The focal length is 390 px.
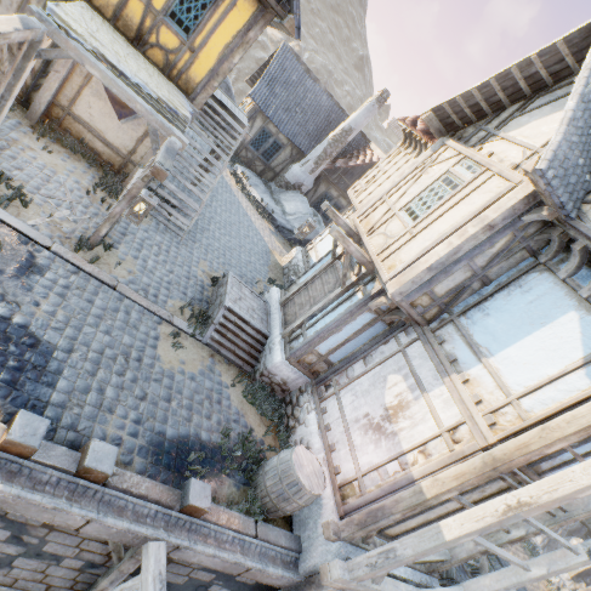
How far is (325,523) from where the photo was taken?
22.9 feet

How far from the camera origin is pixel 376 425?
7907mm

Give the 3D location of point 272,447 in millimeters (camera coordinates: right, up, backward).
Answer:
(-536, -3273, -8477)

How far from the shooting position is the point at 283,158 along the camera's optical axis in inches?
875

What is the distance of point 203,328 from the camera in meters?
9.01

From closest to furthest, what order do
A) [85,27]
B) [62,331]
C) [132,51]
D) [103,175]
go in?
[62,331] → [85,27] → [132,51] → [103,175]

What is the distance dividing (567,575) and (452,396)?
34.2m

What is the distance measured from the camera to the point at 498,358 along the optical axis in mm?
7013

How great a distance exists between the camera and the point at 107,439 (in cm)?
571

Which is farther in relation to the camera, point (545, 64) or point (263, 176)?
point (263, 176)

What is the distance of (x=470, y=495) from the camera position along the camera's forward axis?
23.9ft

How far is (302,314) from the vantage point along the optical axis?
10.1 metres

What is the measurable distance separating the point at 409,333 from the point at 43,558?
7501mm

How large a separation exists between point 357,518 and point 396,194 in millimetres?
7340

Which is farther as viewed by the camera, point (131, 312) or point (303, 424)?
point (303, 424)

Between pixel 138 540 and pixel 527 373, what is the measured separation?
20.9ft

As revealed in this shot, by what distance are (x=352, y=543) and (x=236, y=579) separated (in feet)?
7.10

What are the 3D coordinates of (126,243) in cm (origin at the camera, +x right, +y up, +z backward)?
(-415, 128, -912)

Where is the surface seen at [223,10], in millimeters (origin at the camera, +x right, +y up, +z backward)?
(-1684, 6628, -8734)

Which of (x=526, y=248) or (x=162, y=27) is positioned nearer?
(x=526, y=248)

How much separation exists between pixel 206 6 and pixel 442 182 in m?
6.73

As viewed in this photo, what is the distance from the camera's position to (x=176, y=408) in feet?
23.5

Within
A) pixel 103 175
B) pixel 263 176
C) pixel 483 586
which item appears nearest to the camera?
pixel 483 586
